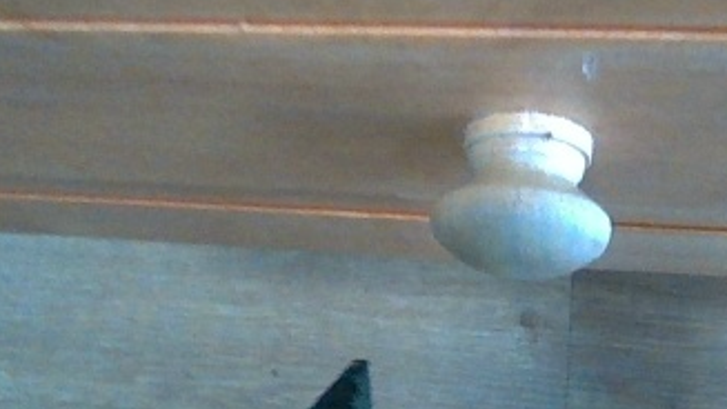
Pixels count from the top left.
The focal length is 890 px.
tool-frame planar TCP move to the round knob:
left: 0.3 centimeters, up: 1.8 centimeters
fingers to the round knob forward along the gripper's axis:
0.6 centimeters
